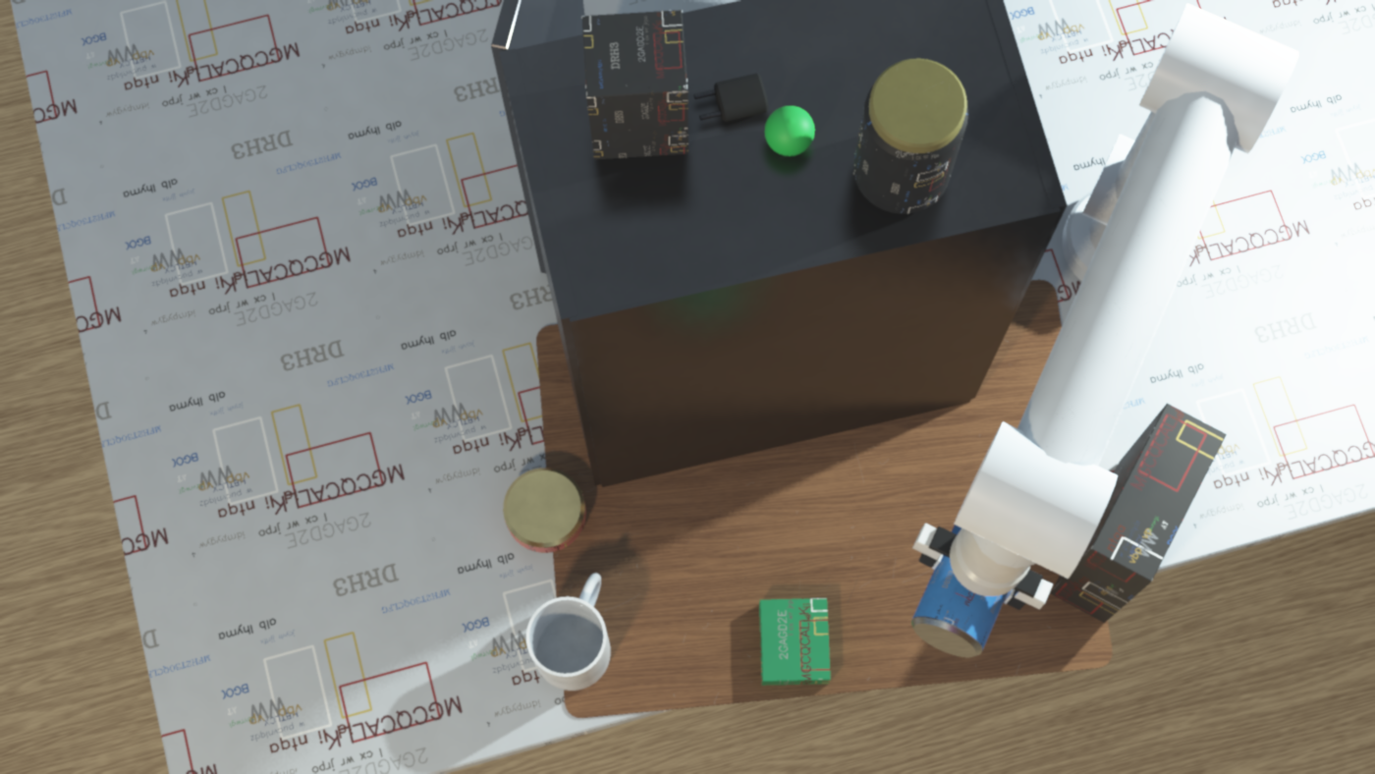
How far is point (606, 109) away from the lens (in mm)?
1542

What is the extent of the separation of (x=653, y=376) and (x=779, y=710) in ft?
4.19

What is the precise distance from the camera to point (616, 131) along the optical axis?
62.29 inches

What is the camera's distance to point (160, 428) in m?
2.16

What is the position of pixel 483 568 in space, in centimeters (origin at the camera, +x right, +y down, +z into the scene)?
(-21.3, 19.0, 211.2)

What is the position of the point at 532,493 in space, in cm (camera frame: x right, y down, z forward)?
(-16.1, 11.1, 209.5)

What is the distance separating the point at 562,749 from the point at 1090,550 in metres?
1.26

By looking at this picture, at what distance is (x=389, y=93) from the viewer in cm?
226.4

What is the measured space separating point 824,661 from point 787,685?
5.1cm

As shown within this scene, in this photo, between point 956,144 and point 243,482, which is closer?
point 956,144

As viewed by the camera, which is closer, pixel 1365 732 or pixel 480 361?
pixel 480 361

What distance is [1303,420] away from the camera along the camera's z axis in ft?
7.06

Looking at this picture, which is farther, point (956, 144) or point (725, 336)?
point (725, 336)

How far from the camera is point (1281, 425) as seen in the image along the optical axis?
2.15 m

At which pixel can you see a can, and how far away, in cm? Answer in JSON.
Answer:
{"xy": [544, 510], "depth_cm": 209.0}

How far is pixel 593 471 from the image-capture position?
2.08 meters

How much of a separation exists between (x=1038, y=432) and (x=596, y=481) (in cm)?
67.9

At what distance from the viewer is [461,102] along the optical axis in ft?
7.42
